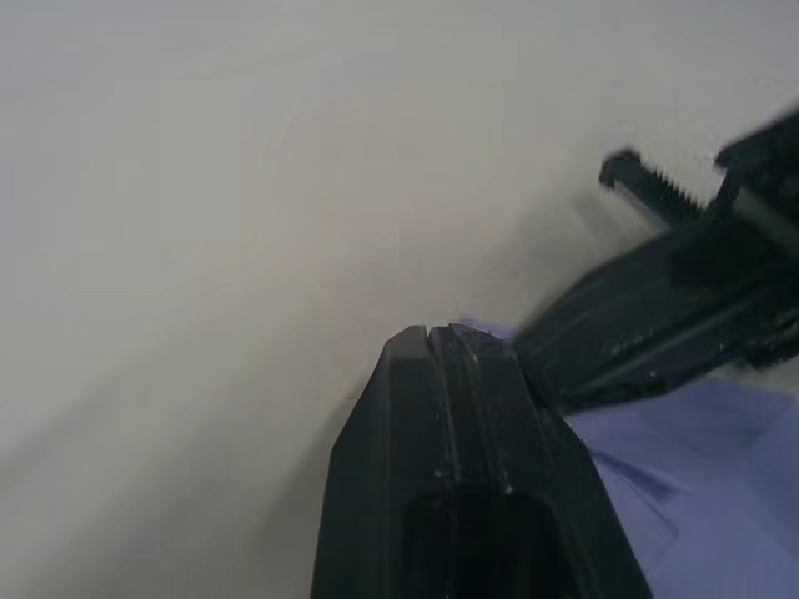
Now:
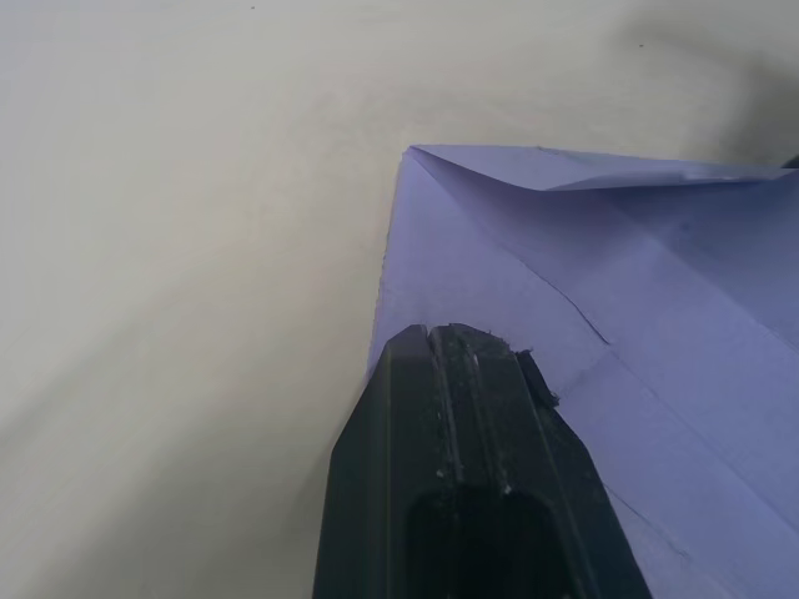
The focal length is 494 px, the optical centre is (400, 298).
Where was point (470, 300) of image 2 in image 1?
hidden
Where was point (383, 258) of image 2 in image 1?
hidden
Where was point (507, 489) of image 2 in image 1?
on the gripper
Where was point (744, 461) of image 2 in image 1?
out of view
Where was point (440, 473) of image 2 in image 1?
on the gripper
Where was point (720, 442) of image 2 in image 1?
out of view
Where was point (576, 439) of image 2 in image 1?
on the gripper
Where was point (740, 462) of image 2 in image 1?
out of view
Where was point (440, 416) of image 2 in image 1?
on the gripper
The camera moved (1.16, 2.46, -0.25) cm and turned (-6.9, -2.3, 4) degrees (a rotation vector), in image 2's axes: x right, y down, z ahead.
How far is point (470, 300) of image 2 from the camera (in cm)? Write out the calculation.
Match in image 1: hidden, so can't triangulate
Estimated depth ~ 10.9 cm
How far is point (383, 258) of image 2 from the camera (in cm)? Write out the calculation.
Match in image 1: hidden, so can't triangulate
Estimated depth ~ 11.6 cm
